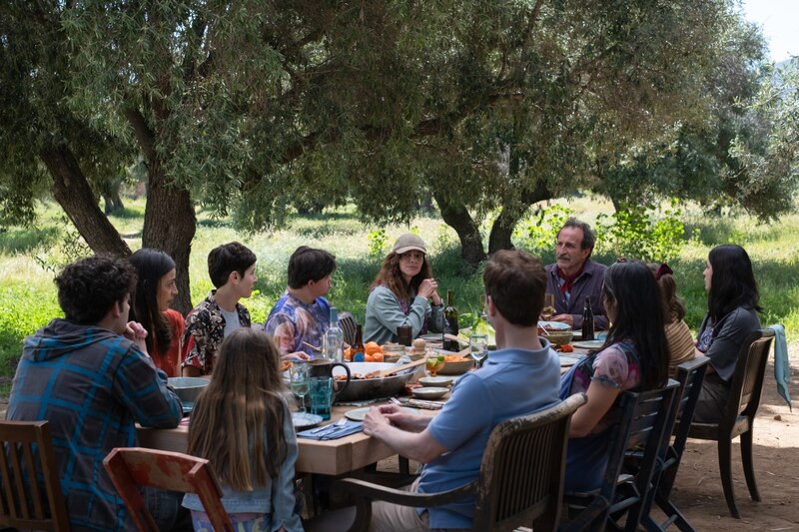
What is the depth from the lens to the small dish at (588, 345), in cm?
577.1
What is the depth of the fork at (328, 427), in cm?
355.3
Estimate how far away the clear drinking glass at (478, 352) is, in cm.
490.6
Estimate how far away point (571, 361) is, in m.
5.09
